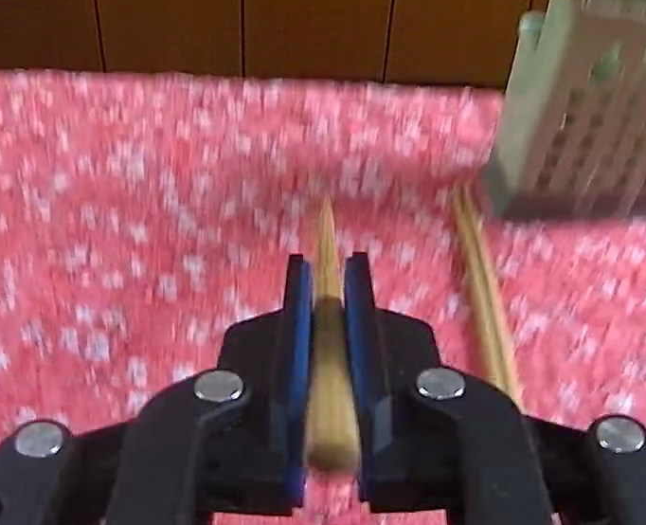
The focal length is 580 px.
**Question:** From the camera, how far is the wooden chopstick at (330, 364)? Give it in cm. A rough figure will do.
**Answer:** about 10 cm

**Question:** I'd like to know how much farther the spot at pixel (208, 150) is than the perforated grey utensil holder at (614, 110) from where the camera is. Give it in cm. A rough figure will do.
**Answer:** about 9 cm

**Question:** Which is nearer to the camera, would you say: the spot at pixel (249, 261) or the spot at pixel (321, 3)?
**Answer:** the spot at pixel (249, 261)

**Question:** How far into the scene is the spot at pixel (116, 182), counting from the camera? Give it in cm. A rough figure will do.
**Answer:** about 34 cm

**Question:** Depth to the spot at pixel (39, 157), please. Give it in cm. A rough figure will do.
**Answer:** about 35 cm

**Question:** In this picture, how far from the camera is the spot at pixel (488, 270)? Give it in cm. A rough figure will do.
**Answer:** about 31 cm

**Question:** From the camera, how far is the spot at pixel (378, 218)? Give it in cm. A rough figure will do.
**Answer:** about 34 cm

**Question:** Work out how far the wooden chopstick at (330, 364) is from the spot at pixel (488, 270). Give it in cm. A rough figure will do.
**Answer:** about 23 cm

